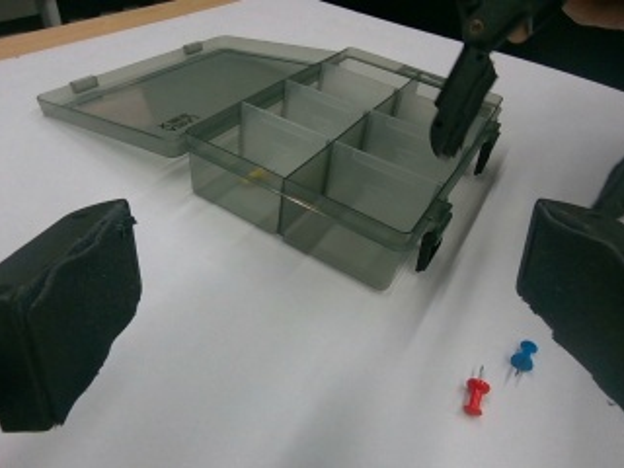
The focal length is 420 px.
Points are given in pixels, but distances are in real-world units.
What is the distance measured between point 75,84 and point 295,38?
0.879ft

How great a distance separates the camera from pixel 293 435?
0.508ft

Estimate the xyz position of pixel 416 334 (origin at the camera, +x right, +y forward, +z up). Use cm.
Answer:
(4.8, 19.8, -4.7)

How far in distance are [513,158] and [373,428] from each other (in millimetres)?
264

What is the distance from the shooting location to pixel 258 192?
220mm

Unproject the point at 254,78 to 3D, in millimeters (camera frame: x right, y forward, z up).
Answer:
(-53, 384, 141)

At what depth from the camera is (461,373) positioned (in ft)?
0.61

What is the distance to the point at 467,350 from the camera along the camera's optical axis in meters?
0.20

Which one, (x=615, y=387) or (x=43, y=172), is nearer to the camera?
(x=615, y=387)

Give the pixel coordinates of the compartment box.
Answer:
[182,121]

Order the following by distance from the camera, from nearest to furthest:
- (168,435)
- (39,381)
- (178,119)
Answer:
(39,381) < (168,435) < (178,119)

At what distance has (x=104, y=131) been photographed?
0.27m

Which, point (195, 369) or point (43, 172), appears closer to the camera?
point (195, 369)

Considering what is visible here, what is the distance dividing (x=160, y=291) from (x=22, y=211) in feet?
0.31

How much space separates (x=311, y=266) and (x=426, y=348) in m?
0.07

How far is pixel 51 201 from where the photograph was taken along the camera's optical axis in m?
0.23

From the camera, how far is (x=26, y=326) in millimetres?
56

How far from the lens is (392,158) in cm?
27.6
